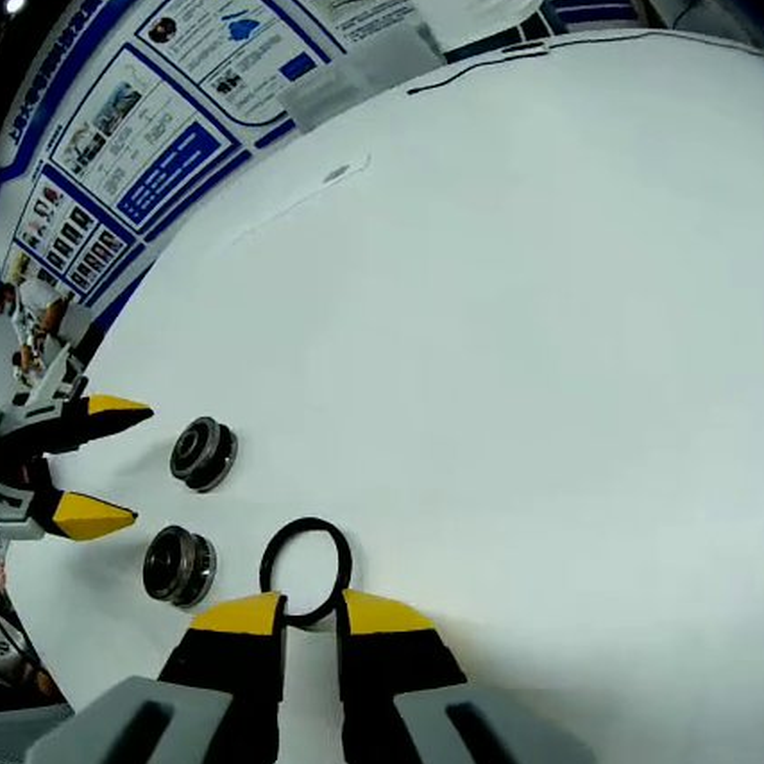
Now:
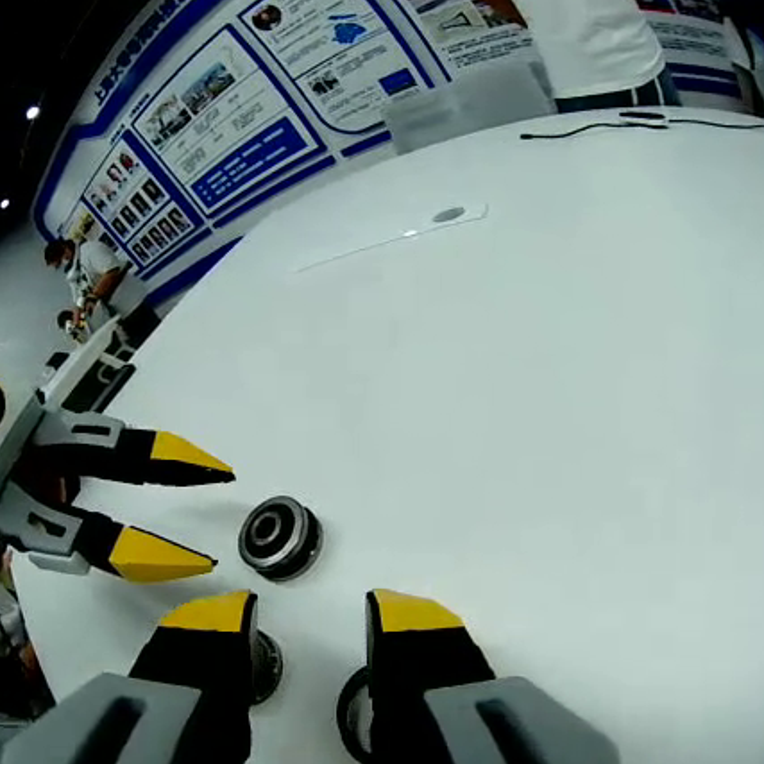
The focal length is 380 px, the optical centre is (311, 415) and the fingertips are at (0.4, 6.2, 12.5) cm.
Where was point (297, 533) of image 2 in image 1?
[211, 441]
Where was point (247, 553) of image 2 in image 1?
[175, 469]
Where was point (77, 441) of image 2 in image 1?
[30, 422]
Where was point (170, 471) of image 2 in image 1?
[103, 425]
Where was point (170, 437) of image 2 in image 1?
[102, 397]
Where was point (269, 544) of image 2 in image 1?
[190, 455]
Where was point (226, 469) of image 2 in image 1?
[146, 407]
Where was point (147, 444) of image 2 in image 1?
[84, 406]
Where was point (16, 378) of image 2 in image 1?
out of view
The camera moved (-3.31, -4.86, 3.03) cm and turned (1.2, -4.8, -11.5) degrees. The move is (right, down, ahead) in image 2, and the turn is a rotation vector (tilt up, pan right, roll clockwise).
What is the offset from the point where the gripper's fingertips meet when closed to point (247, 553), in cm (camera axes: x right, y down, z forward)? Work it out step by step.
Match in image 1: (175, 469)
Lens distortion: small
Corrected for the turn = (175, 469) rotated by (-1.2, 4.8, 11.5) degrees = (201, 451)
Disparity in y = 451 − 553 = -102 px
Pixels from centre = 451 − 415 = 36 px
Depth = (focal length × move down − pixels from centre × move ahead) ÷ disparity = (380 × (-4.86) − 36 × 3.03) ÷ (-102) = (-1846.8 − 109.08) ÷ (-102) = -1955.88 ÷ (-102) = 19.2 cm
Right of the camera ≈ -3.4 cm
Down from the camera ≈ 7.4 cm
From the fingertips = (right, down, depth) − fingertips = (-3.4, 7.4, 19.2) − (0.4, 6.2, 12.5) = (-3.8, 1.2, 6.7) cm
Is that point where the fingertips would close? no
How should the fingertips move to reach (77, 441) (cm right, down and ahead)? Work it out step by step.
Match in image 1: (30, 422)
Lens distortion: too large to triangulate
Depth by eye ≈ 18.1 cm
Right of the camera ≈ -12.9 cm
Down from the camera ≈ 1.4 cm
From the fingertips = (right, down, depth) − fingertips = (-12.9, 1.4, 18.1) − (0.4, 6.2, 12.5) = (-13.3, -4.8, 5.6) cm
Is that point where the fingertips would close? no
